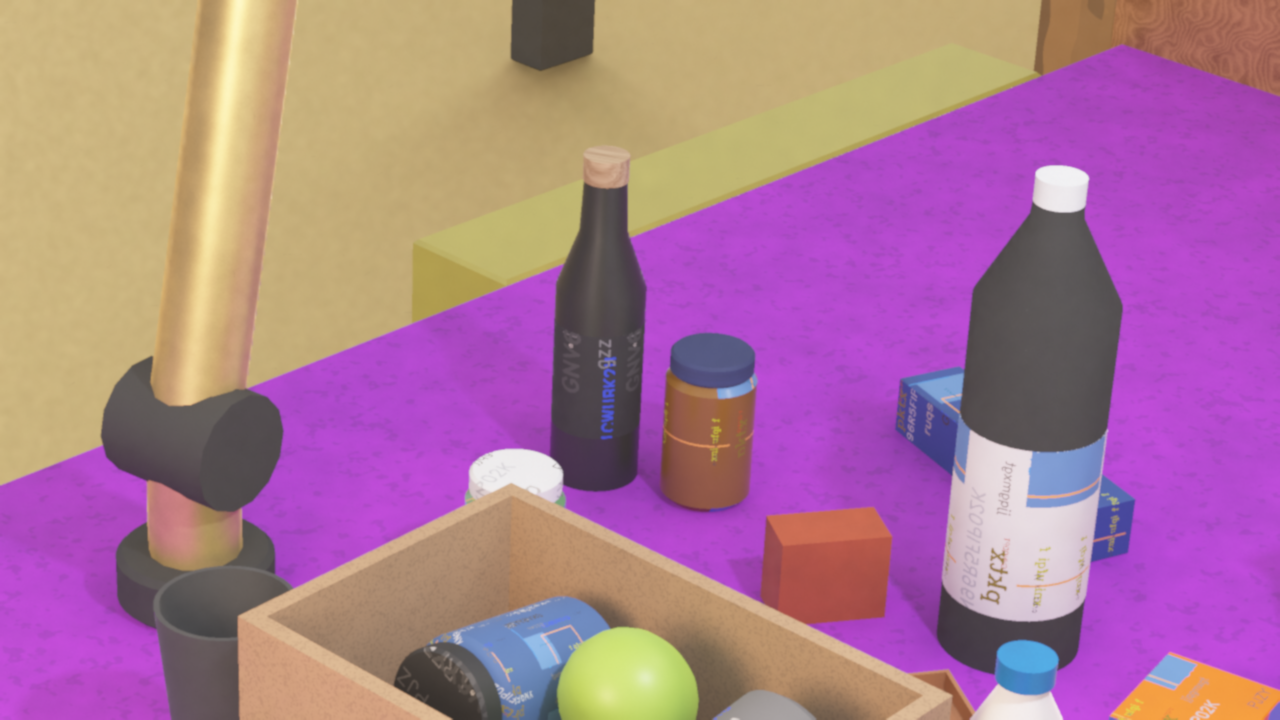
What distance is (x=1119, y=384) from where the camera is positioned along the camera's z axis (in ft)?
7.040

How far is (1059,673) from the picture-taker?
179.1 centimetres

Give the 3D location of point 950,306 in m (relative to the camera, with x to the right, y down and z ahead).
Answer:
(0.237, -0.041, 2.252)

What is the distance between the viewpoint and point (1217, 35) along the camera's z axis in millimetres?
2712

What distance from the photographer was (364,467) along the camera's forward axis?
198.3 centimetres

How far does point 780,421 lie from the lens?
207.0 centimetres

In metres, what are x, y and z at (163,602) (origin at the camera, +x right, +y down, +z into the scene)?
(-0.261, 0.133, 1.614)

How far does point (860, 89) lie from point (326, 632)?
1.806 meters

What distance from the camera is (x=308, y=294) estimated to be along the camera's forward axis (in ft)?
13.775

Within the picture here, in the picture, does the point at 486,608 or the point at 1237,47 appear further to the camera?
the point at 1237,47

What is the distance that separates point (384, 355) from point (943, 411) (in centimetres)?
41.4

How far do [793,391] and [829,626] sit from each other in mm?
318

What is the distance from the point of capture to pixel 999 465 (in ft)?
5.666

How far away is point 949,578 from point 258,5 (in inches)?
21.15

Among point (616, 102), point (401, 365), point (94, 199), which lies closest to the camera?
point (401, 365)

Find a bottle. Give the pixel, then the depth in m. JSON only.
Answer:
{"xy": [599, 336], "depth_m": 1.916}

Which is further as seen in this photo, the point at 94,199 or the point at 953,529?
the point at 94,199

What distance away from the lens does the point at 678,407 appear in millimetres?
1918
